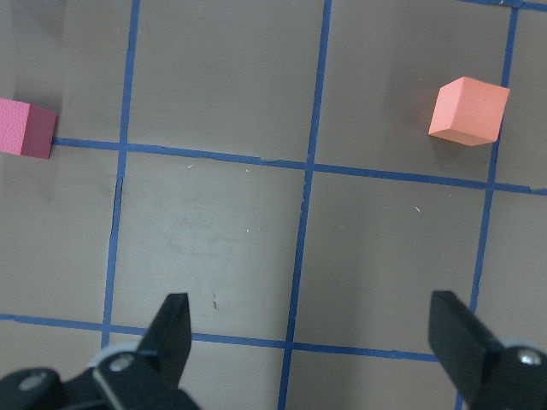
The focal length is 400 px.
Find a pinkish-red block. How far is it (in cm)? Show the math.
Position in the image: (27, 124)
Opposite edges: (20, 155), (29, 104)
Span in the image = sqrt((29 - 20)**2 + (155 - 104)**2) = 52 px
Actual span ~ 5.8 cm
Distance from the camera = focal length * actual span / span in the image = 400 * 5.8 / 52 = 44.6 cm
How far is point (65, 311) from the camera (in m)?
0.516
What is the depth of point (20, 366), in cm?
51.8
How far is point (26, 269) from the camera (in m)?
0.512
